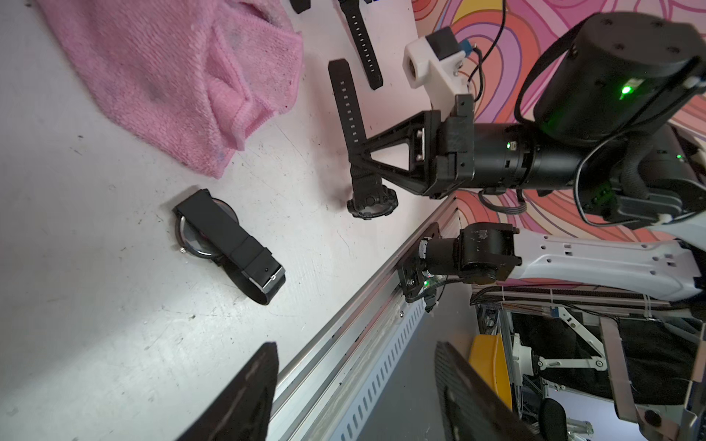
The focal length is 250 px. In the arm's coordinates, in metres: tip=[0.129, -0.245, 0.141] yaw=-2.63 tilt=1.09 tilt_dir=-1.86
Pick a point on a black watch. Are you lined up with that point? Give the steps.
Black watch: pixel (349, 114)
Where the gripper would land if lowered vertically: (204, 319)
Gap right in the image ≈ 0.098 m
Gap up in the image ≈ 0.177 m
Image right, in the arm's axes = (cos(yaw), sin(yaw)) = (cos(-2.63), sin(-2.63)) = (-0.872, -0.490)
Image up, in the arm's axes = (-sin(yaw), cos(yaw)) = (0.490, -0.872)
Move = gap right × image right + gap up × image up = 0.098 × (-0.872, -0.490) + 0.177 × (0.490, -0.872) = (0.001, -0.202) m
Goal = tip + move = (0.129, -0.245) + (0.001, -0.202) = (0.130, -0.447) m
Length of the move = √(0.001² + (-0.202)²) = 0.202 m
Lined up (within 0.02 m)? 0.202 ≥ 0.02, so no
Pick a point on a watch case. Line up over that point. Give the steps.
Watch case: pixel (372, 204)
Where the gripper would land if lowered vertically: (204, 319)
Gap right in the image ≈ 0.133 m
Gap up in the image ≈ 0.094 m
Image right, in the arm's axes = (cos(yaw), sin(yaw)) = (cos(-2.63), sin(-2.63)) = (-0.872, -0.490)
Image up, in the arm's axes = (-sin(yaw), cos(yaw)) = (0.490, -0.872)
Move = gap right × image right + gap up × image up = 0.133 × (-0.872, -0.490) + 0.094 × (0.490, -0.872) = (-0.070, -0.147) m
Goal = tip + move = (0.129, -0.245) + (-0.070, -0.147) = (0.059, -0.392) m
Length of the move = √((-0.070)² + (-0.147)²) = 0.163 m
Lined up before moving (within 0.02 m)? 0.163 ≥ 0.02, so no
